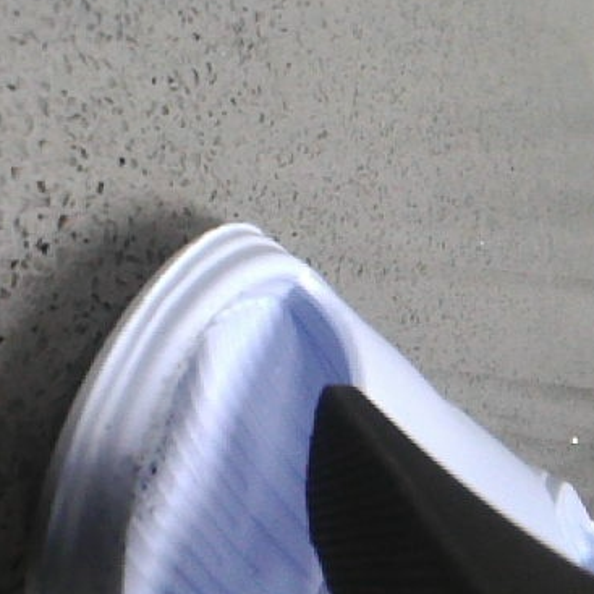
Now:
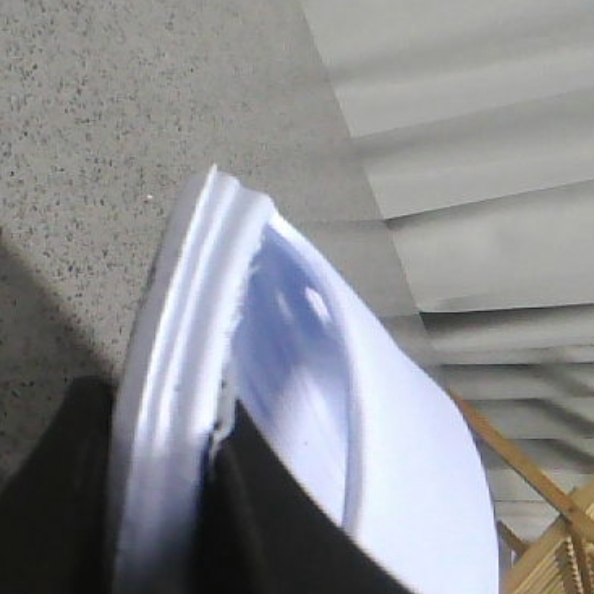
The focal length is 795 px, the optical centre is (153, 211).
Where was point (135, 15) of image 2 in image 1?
[481, 36]
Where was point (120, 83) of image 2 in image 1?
[462, 110]
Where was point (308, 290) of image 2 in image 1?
moved
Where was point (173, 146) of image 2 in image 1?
[497, 185]
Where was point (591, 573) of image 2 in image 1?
out of view
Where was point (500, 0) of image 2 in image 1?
out of view
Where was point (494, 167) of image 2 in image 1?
out of view
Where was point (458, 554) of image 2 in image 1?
out of view
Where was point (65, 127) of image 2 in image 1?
[414, 154]
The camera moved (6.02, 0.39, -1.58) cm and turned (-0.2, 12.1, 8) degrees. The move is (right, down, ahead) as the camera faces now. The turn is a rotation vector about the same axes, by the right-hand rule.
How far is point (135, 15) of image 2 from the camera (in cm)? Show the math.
In image 1: (481, 36)
Lens distortion: small
Corrected for the turn = (481, 36) rotated by (0.2, -12.1, -8) degrees = (273, 13)
Parallax in x = 273 - 135 = 138 px
Pixels from centre = 273 - 153 = 120 px
Depth = (focal length * move right - pixels from centre * move ahead) / parallax = (795 * 6.02 - 120 * (-1.58)) / 138 = (4785.9 - (-189.6)) / 138 = 4975.5 / 138 = 36.1 cm
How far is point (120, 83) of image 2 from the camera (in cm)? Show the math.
In image 1: (462, 110)
Lens distortion: small
Corrected for the turn = (462, 110) rotated by (0.2, -12.1, -8) degrees = (266, 84)
Parallax in x = 266 - 120 = 146 px
Pixels from centre = 266 - 153 = 113 px
Depth = (focal length * move right - pixels from centre * move ahead) / parallax = (795 * 6.02 - 113 * (-1.58)) / 146 = (4785.9 - (-178.54)) / 146 = 4964.44 / 146 = 34.0 cm
